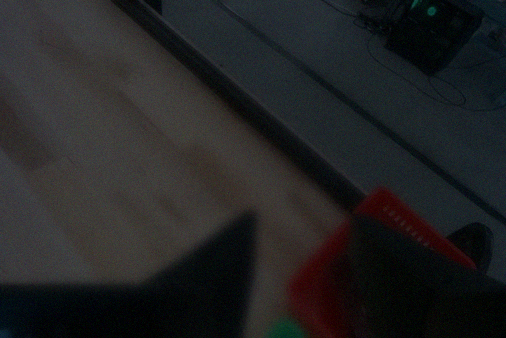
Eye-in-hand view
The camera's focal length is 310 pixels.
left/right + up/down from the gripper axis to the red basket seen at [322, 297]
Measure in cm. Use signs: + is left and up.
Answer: (-3.5, -15.3)
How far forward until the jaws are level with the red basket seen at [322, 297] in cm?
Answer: 12.5
